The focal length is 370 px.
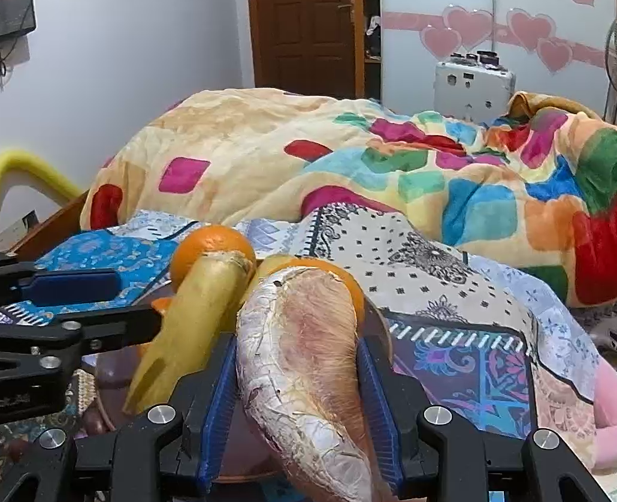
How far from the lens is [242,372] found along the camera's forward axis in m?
0.099

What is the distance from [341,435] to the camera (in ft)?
0.280

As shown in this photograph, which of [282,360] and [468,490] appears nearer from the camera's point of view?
[468,490]

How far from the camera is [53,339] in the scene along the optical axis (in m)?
0.106

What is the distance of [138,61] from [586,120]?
6.108 ft

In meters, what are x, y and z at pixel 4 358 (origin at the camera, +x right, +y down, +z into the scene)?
(-0.095, 0.034, 0.083)

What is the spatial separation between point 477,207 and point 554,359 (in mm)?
251

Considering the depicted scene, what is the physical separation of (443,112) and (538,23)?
0.829m

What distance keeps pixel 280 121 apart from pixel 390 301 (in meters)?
0.671

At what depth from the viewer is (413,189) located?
554 millimetres

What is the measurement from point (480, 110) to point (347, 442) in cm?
170.3

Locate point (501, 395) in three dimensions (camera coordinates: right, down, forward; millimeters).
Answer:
(125, 92, 203)

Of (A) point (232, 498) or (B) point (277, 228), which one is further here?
(B) point (277, 228)

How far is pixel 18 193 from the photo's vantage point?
1052mm

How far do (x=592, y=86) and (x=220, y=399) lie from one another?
2.282 m

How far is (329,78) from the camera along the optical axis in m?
2.483

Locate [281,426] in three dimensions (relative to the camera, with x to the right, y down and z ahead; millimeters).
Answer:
(-7, 43, 85)

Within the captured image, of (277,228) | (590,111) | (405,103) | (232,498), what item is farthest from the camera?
(405,103)

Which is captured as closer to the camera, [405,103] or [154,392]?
[154,392]

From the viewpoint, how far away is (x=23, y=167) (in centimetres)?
103.4

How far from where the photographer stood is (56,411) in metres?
0.091

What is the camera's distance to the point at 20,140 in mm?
1017

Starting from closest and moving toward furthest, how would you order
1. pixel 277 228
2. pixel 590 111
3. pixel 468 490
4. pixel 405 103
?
pixel 468 490 → pixel 277 228 → pixel 590 111 → pixel 405 103
